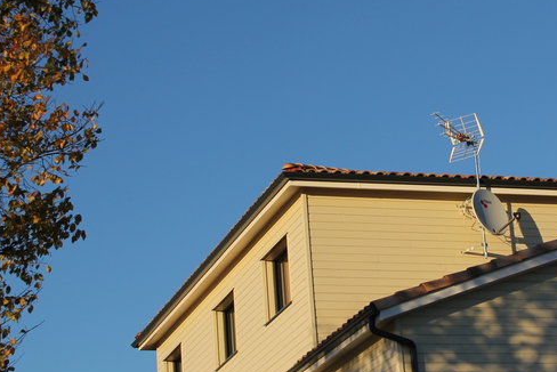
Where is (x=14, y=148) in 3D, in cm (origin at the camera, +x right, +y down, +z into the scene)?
(-288, -40, 1396)

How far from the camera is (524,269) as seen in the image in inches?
665

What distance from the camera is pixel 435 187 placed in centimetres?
2085

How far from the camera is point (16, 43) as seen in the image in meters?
14.3

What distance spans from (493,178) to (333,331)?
3892 mm

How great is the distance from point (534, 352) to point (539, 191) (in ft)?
16.2

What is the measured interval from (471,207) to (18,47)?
9029 mm

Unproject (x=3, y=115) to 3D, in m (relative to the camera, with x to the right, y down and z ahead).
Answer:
(-2.99, -0.77, 13.99)

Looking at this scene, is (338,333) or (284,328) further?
(284,328)

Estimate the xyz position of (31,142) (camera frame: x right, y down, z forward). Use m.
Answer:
(-2.70, -0.48, 14.01)

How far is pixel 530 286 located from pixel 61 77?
22.6 ft

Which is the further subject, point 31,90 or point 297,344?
point 297,344

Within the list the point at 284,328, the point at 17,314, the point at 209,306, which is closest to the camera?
the point at 17,314

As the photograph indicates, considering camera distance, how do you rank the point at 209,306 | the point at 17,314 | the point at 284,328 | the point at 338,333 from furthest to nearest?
1. the point at 209,306
2. the point at 284,328
3. the point at 338,333
4. the point at 17,314

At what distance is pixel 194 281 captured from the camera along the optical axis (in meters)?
24.4

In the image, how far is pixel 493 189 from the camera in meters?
20.9

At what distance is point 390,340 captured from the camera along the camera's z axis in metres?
16.5

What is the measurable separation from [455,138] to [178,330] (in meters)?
8.39

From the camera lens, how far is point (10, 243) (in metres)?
14.0

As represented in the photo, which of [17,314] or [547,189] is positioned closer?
[17,314]

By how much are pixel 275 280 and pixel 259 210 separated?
4.43ft

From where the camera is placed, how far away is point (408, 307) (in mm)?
16129

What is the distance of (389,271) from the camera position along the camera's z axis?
66.8 ft
